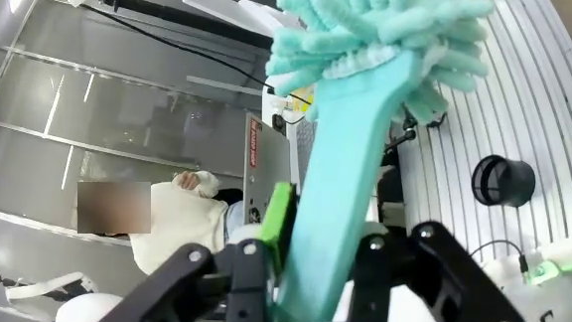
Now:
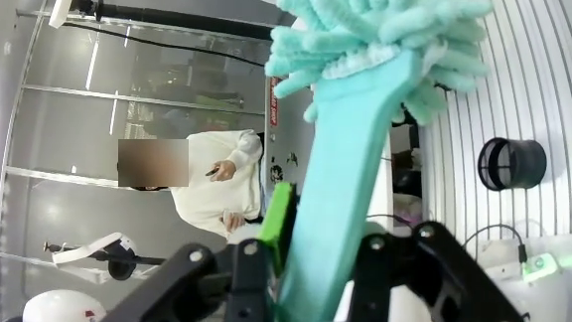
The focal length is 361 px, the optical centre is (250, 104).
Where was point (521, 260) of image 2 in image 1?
[523, 270]
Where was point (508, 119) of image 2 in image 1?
[494, 147]
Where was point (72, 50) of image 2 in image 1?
[36, 91]
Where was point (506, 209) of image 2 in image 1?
[498, 227]
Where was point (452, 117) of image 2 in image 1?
[436, 154]
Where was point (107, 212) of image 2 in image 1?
[58, 261]
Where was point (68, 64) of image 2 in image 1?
[31, 104]
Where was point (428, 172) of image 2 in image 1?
[412, 207]
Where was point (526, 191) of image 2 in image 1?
[518, 209]
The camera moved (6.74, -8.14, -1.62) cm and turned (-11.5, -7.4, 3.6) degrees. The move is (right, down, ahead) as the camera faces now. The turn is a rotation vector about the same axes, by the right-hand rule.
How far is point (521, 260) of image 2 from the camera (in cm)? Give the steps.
In image 1: (523, 270)
Lens distortion: too large to triangulate
Estimated depth ≈ 37.1 cm
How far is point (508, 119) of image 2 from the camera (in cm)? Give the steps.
In image 1: (494, 147)
Lens distortion: too large to triangulate
Estimated depth ≈ 49.2 cm
